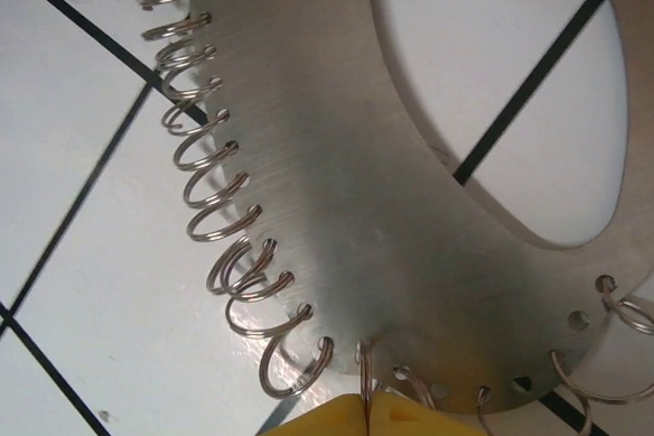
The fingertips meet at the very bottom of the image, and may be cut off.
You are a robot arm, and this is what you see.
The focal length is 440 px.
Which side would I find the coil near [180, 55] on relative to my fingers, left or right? left
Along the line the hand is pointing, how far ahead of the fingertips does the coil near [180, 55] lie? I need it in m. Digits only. 0.081
